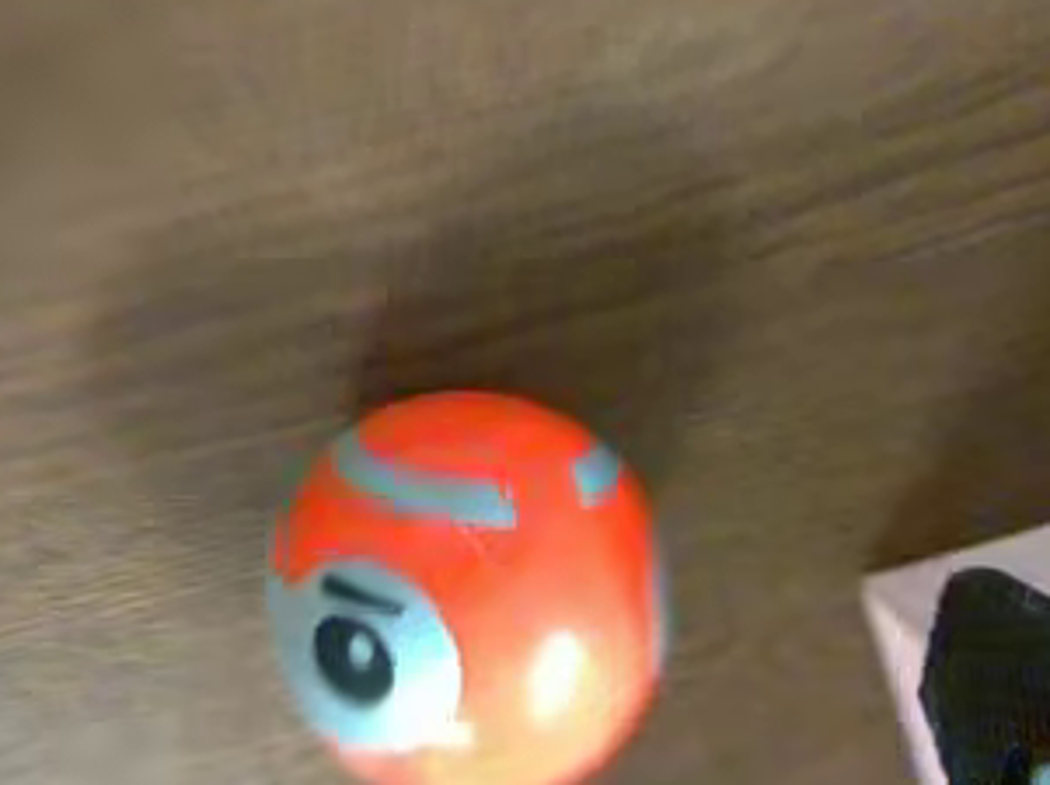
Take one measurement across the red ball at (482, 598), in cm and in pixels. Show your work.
True span ~ 5.8 cm
Opposite edges: (273, 629), (660, 573)
Span in pixels = sqrt((660 - 273)**2 + (629 - 573)**2) = 391 px
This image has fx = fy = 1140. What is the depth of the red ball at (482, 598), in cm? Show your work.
Distance = focal length * true span / span in pixels = 1140 * 5.8 / 391 = 16.9 cm
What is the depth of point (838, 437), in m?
0.21
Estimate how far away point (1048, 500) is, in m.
0.21
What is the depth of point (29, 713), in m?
0.21
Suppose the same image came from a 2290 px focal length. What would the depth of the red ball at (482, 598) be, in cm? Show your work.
Distance = focal length * true span / span in pixels = 2290 * 5.8 / 391 = 34.0 cm
